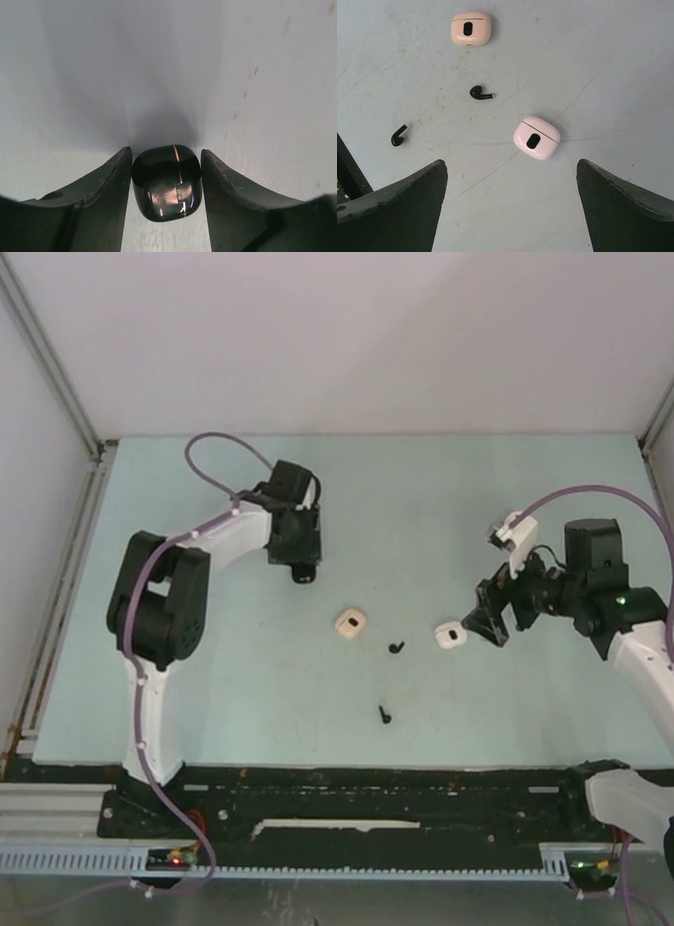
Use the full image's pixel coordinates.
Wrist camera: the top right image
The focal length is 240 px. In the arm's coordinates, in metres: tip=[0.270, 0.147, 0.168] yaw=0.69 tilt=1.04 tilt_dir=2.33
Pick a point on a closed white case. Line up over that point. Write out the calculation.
Closed white case: at (536, 137)
Where the gripper would land: (527, 168)
Offset right in the picture ≈ 0.014 m
Offset up in the picture ≈ 0.036 m
Picture right, in the arm's axes = (cos(yaw), sin(yaw)) = (cos(0.69), sin(0.69)) = (0.771, 0.637)
Picture up, in the arm's axes = (-sin(yaw), cos(yaw)) = (-0.637, 0.771)
Move = offset right × picture right + offset up × picture up = 0.014 × (0.771, 0.637) + 0.036 × (-0.637, 0.771) = (-0.012, 0.037) m
Goal = tip + move = (0.270, 0.147) + (-0.012, 0.037) = (0.258, 0.184) m
Length of the move = √((-0.012)² + 0.037²) = 0.039 m
Lined up to begin with (within 0.02 m)? 0.039 ≥ 0.02, so no
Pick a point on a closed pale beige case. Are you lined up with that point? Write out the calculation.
Closed pale beige case: at (470, 28)
Where the gripper would land: (527, 168)
Offset right in the picture ≈ -0.069 m
Offset up in the picture ≈ 0.182 m
Picture right, in the arm's axes = (cos(yaw), sin(yaw)) = (cos(0.69), sin(0.69)) = (0.771, 0.637)
Picture up, in the arm's axes = (-sin(yaw), cos(yaw)) = (-0.637, 0.771)
Move = offset right × picture right + offset up × picture up = -0.069 × (0.771, 0.637) + 0.182 × (-0.637, 0.771) = (-0.169, 0.096) m
Goal = tip + move = (0.270, 0.147) + (-0.169, 0.096) = (0.101, 0.243) m
Length of the move = √((-0.169)² + 0.096²) = 0.194 m
Lined up (within 0.02 m)? 0.194 ≥ 0.02, so no
